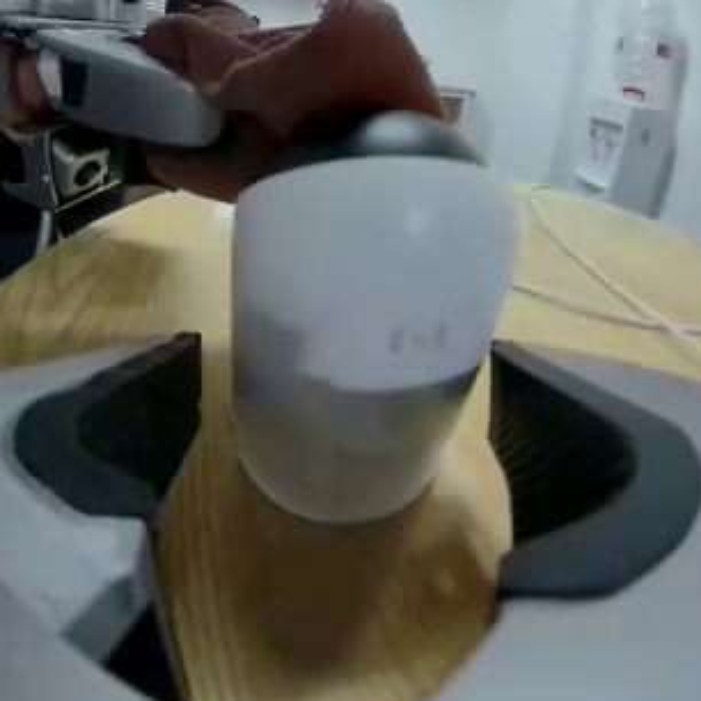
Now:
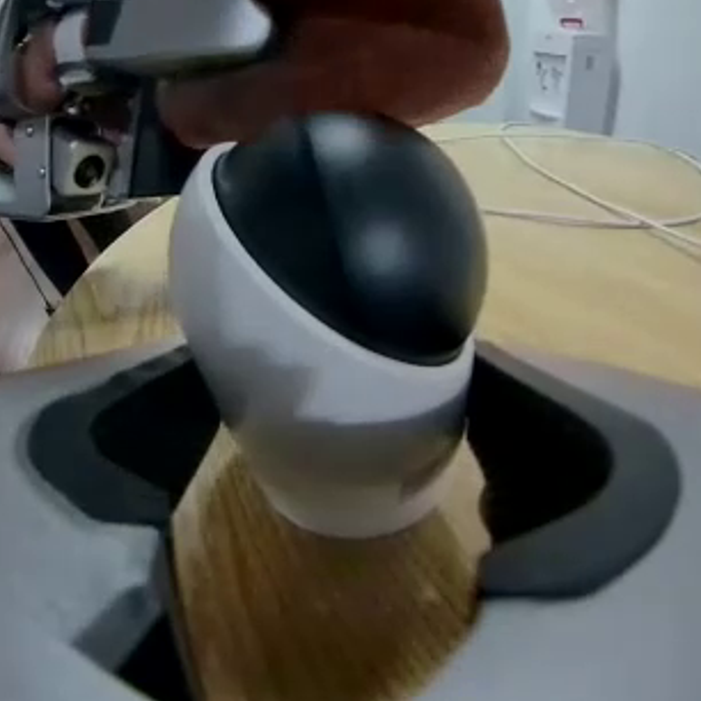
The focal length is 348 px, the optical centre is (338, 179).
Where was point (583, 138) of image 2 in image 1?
[619, 215]
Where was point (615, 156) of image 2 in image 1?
[648, 242]
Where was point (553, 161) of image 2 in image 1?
[579, 235]
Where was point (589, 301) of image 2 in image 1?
hidden
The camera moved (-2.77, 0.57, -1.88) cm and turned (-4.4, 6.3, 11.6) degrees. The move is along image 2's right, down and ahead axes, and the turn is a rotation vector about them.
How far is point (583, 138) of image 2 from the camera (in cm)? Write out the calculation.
Same point in image 1: (619, 215)
Lens distortion: too large to triangulate
Depth ≈ 39.4 cm
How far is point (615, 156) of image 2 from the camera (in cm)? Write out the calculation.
Same point in image 1: (648, 242)
Lens distortion: too large to triangulate
Depth ≈ 32.5 cm
